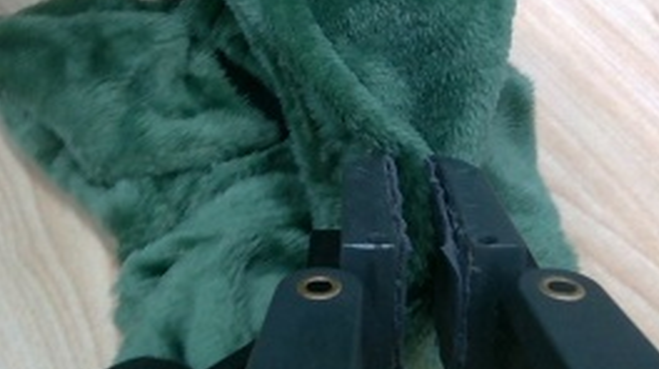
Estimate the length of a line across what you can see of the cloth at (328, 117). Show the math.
Real size ≈ 14.3 cm
Edges: (41, 163), (527, 86)
Size in the image = √((527 - 41)² + (163 - 86)²) = 492 px
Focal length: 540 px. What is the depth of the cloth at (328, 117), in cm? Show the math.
Depth = focal length · real size / size in the image = 540 · 14.3 / 492 = 15.7 cm
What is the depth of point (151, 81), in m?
0.155
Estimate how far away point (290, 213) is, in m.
0.129
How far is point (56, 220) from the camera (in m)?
0.157
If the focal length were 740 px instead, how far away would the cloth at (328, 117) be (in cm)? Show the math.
Depth = focal length · real size / size in the image = 740 · 14.3 / 492 = 21.5 cm
